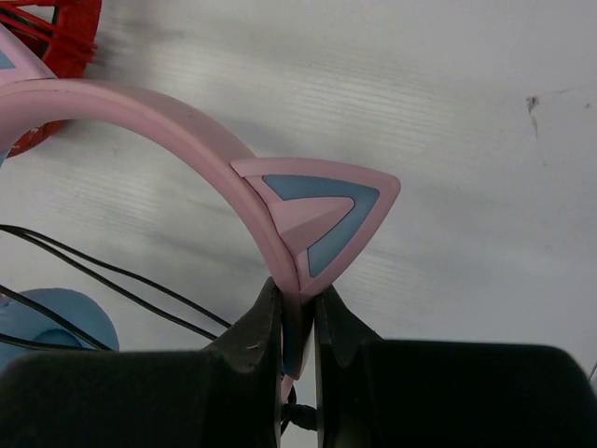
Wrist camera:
The spot at pixel 341,82 appears at a camera distance of 9.0 inches.
Comparing how far the spot at pixel 293,121 and the spot at pixel 273,309 are from the camera, the nearer is the spot at pixel 273,309.
Of the spot at pixel 91,213 and the spot at pixel 470,63, the shallower in depth is the spot at pixel 470,63.
